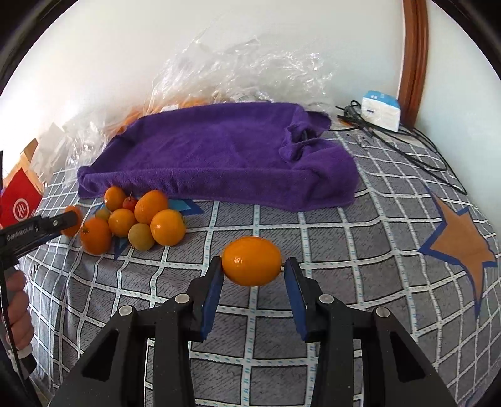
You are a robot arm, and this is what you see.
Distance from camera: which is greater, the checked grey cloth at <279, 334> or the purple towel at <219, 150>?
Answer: That would be the purple towel.
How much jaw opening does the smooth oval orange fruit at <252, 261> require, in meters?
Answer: It's about 0.04 meters across.
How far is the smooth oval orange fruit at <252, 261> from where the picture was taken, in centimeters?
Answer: I'd estimate 10 centimeters.
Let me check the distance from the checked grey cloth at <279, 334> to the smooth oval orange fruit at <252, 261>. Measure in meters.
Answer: Best guess: 0.06 meters.
